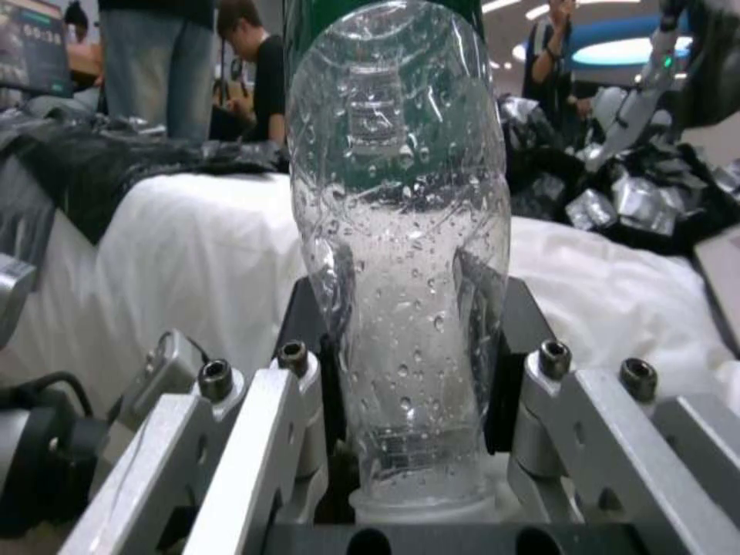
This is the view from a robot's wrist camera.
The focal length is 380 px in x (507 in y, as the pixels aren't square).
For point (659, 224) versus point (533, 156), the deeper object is point (533, 156).
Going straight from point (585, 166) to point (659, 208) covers 14.4 centimeters.
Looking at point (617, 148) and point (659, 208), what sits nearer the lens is point (659, 208).
